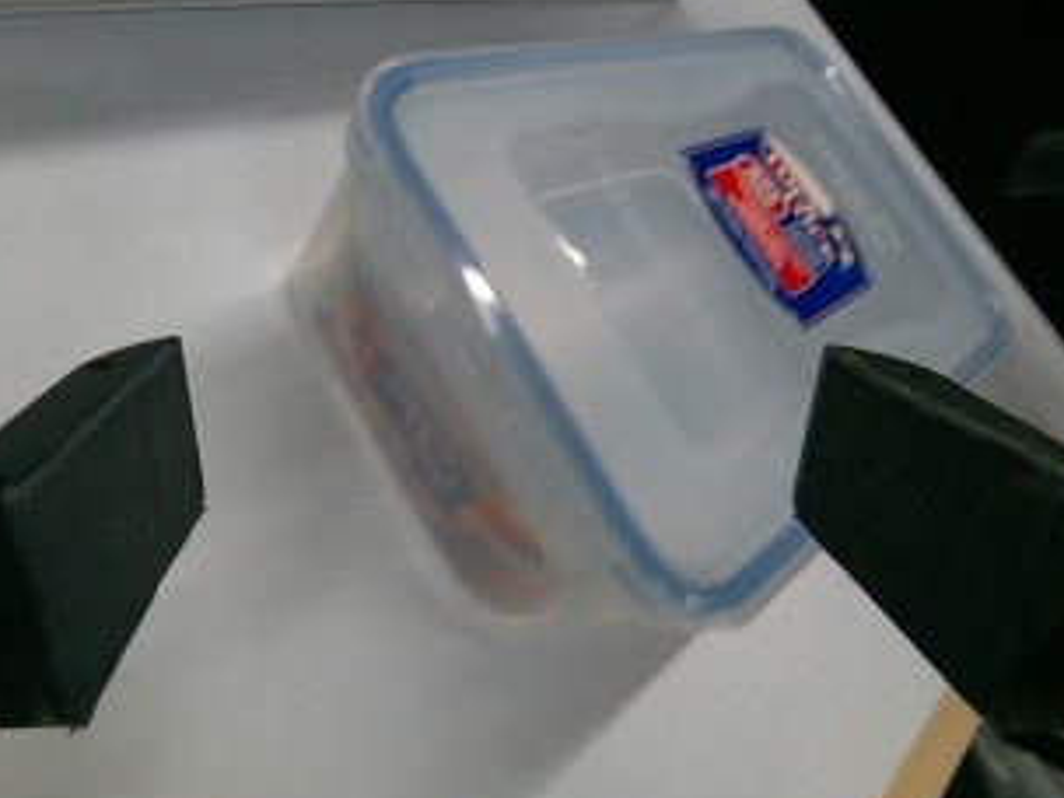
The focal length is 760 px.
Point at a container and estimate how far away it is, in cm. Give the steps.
Position in the image: (631, 218)
Endpoints: (445, 54), (814, 546)
Apparent size = sqrt((814 - 445)^2 + (546 - 54)^2) = 615 px
Actual size ≈ 12.3 cm
Depth = focal length * actual size / apparent size = 760 * 12.3 / 615 = 15.2 cm
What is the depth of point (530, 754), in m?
0.176
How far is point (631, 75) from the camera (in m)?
0.186
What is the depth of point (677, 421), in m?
0.142
